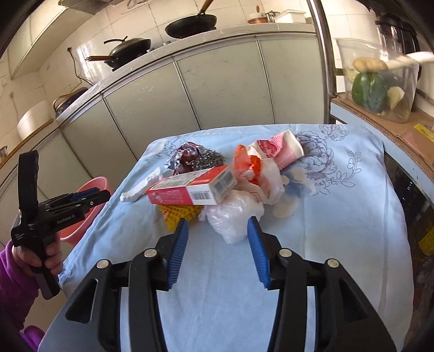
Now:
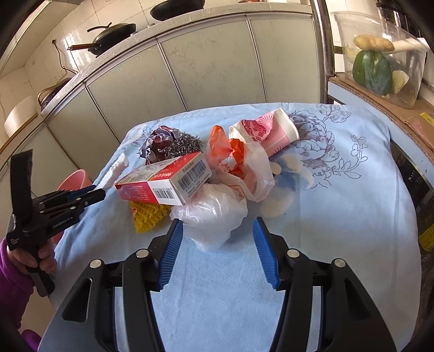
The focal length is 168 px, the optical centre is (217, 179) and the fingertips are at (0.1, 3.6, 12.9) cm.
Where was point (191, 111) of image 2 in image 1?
[209, 130]
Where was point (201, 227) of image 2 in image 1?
[230, 222]
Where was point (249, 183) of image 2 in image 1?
[264, 191]
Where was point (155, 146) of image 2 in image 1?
[183, 159]
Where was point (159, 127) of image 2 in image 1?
[186, 143]
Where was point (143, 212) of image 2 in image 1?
[175, 214]
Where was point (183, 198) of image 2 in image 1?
[218, 199]
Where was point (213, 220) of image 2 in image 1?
[240, 216]
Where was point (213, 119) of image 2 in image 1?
[230, 137]
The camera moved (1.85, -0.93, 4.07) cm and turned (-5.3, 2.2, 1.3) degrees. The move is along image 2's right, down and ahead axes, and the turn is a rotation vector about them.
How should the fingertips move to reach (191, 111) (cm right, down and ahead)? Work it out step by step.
Same point in image 1: (209, 130)
Lens distortion: too large to triangulate
Depth ~ 32.0 cm
Right of the camera ~ -5.5 cm
Down from the camera ~ -13.7 cm
From the fingertips = (right, down, depth) - fingertips = (-5.5, -13.7, 32.0) - (0.1, 3.6, 12.9) = (-5.6, -17.3, 19.1) cm
Between the fingers? no
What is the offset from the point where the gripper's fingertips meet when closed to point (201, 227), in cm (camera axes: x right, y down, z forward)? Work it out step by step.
Same point in image 1: (230, 222)
Lens distortion: small
Corrected for the turn = (230, 222) rotated by (5.3, -2.2, -1.3) degrees = (224, 205)
Disparity in x = 224 - 201 = 23 px
Pixels from centre = 224 - 217 = 7 px
Depth = (focal length * move right - pixels from centre * move ahead) / disparity = (168 * 1.85 - 7 * 4.07) / 23 = (310.8 - 28.49) / 23 = 282.31 / 23 = 12.3 cm
Right of the camera ~ -1.3 cm
Down from the camera ~ 3.7 cm
From the fingertips = (right, down, depth) - fingertips = (-1.3, 3.7, 12.3) - (0.1, 3.6, 12.9) = (-1.4, 0.1, -0.6) cm
Between the fingers? yes
